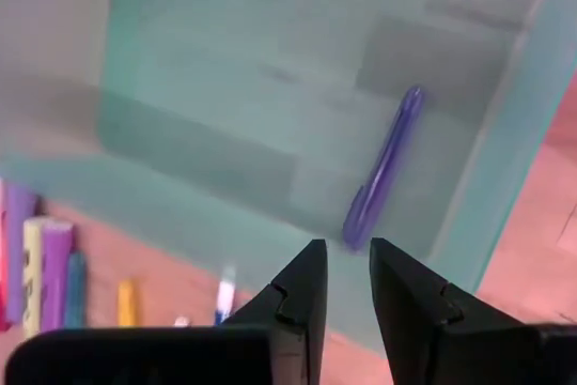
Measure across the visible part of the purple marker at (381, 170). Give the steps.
Actual size ≈ 9.1 cm
Opposite edges: (349, 246), (418, 87)
Size in the image = √((418 − 349)² + (246 − 87)²) = 173 px
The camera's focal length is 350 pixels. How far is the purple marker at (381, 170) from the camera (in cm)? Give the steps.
Distance from the camera = focal length × actual size / size in the image = 350 × 9.1 / 173 = 18.4 cm
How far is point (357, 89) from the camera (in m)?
0.180
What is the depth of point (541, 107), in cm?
15.7
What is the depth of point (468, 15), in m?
0.159
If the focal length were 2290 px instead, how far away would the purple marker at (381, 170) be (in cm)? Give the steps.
Distance from the camera = focal length × actual size / size in the image = 2290 × 9.1 / 173 = 120.5 cm
